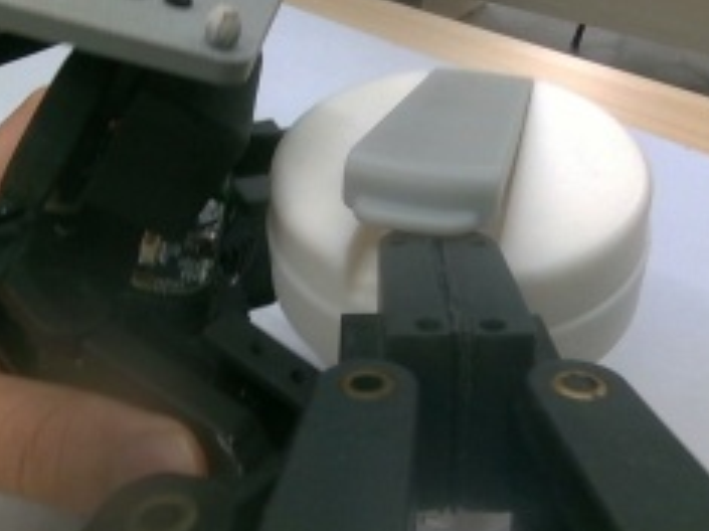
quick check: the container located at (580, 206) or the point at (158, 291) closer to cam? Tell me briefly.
Looks like the container located at (580, 206).
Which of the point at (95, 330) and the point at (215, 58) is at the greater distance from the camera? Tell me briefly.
The point at (95, 330), I'd say.
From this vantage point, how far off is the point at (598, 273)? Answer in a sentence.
The depth is 9.9 centimeters.
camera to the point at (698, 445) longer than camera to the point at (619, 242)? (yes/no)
yes
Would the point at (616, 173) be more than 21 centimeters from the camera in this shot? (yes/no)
no
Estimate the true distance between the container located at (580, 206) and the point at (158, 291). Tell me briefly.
Around 7.8 centimeters.
